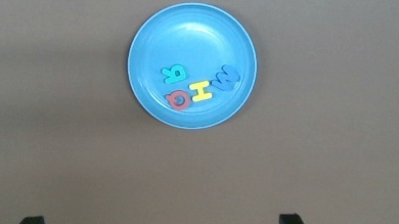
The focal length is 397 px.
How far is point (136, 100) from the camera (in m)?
0.645
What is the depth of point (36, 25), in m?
0.622
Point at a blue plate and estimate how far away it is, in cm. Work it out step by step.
Location: (192, 29)
Edges: (127, 66), (257, 66)
Size in the image = 257 − 127 = 130 px
True size ≈ 20.0 cm
Distance = focal length × true size / size in the image = 397 × 20.0 / 130 = 61.1 cm
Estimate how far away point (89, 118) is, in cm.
65.2
